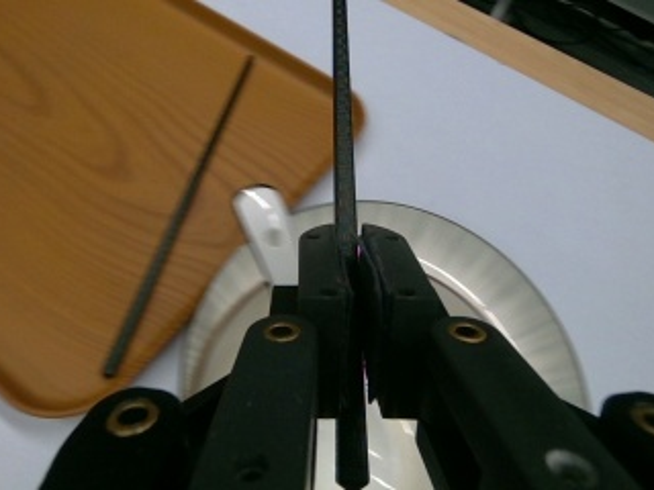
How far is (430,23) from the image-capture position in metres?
0.418

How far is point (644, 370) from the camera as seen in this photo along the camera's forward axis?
0.253 metres

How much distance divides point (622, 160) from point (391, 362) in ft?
1.121

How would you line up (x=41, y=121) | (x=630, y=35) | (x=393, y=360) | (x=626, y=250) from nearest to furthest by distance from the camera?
(x=393, y=360) → (x=41, y=121) → (x=626, y=250) → (x=630, y=35)

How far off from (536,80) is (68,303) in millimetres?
411

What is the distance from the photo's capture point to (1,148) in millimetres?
252

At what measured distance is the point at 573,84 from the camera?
0.412m

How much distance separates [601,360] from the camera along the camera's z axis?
252 mm

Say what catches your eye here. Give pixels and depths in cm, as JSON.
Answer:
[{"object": "spoon", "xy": [260, 231], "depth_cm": 15.5}]

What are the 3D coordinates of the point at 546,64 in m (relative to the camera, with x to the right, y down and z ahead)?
(0.204, -0.169, 0.420)

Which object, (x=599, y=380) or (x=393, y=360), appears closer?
(x=393, y=360)

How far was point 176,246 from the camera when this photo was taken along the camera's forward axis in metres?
0.239

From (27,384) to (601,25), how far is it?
206.4 centimetres

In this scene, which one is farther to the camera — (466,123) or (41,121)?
(466,123)

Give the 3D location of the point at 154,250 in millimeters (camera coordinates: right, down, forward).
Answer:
(-93, 3, 235)

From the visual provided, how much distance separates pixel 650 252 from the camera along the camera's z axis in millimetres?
298

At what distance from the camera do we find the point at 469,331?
7.5 cm

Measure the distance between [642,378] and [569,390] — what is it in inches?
3.07
